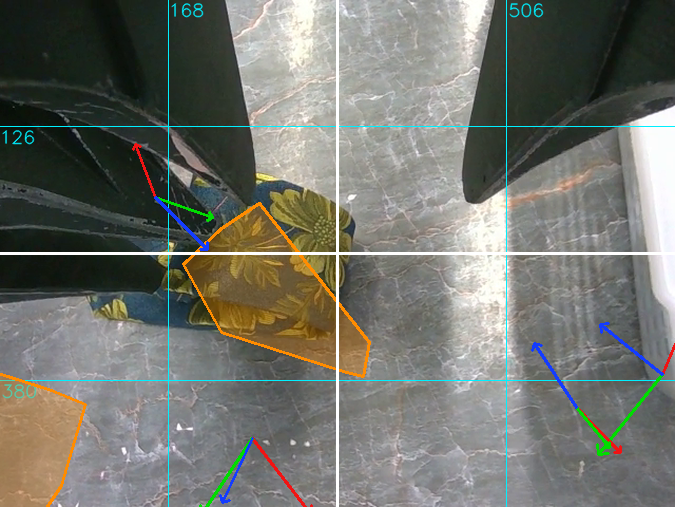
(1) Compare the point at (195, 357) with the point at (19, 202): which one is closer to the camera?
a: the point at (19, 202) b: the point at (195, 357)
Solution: a
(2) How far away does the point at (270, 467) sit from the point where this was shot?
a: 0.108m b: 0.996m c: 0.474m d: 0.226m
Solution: d
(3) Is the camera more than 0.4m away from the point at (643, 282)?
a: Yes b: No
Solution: b
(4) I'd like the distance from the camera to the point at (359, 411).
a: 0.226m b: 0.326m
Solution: a
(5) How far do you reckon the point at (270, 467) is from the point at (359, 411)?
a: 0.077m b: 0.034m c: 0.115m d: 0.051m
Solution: d
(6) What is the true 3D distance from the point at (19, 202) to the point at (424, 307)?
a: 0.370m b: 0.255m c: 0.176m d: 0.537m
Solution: c
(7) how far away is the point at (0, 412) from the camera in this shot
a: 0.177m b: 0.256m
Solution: b
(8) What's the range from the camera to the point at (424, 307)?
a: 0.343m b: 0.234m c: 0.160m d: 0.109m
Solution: b
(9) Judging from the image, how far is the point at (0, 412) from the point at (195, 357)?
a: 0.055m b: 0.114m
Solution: b
